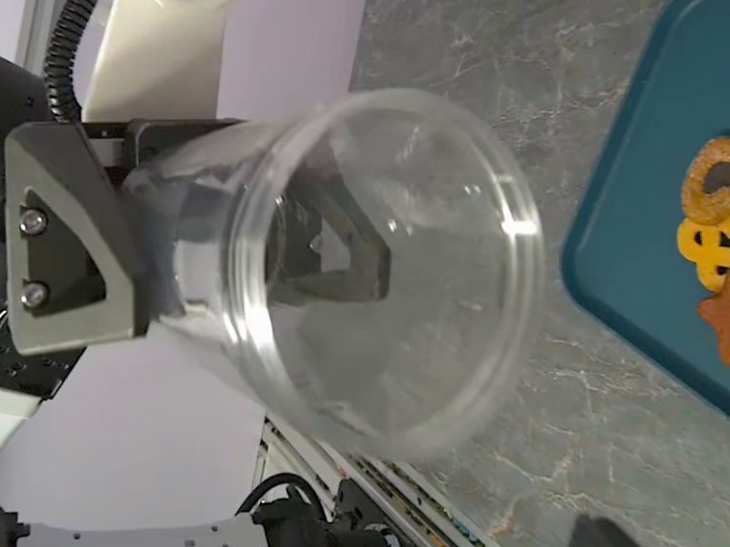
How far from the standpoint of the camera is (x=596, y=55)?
50.5 centimetres

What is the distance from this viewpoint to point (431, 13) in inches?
26.84

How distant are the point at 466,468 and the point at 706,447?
0.208 meters

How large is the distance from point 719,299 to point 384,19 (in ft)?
1.635

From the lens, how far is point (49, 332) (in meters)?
0.173

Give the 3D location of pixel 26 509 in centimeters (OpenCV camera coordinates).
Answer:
(-41.0, 26.2, 77.5)

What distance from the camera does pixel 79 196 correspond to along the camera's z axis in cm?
16.2

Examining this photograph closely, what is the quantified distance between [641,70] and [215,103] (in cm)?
34.9

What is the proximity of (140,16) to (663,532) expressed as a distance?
0.416 m

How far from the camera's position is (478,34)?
62.0cm

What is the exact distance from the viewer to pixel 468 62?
627 millimetres

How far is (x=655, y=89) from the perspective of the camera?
0.461 m

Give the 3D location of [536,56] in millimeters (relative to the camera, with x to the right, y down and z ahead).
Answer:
(142, -174, 557)

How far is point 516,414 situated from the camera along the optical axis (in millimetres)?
546

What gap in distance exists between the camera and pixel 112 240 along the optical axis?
0.155 meters

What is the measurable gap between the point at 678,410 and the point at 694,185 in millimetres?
129

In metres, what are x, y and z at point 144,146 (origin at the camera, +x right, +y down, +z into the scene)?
(-0.073, -0.040, 0.205)
